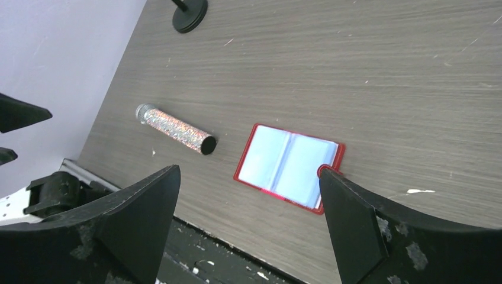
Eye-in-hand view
I'm about to grab the glittery tube. How wide is it? About 38 millimetres
Can you tell how far the glittery tube is from the camera? About 458 millimetres
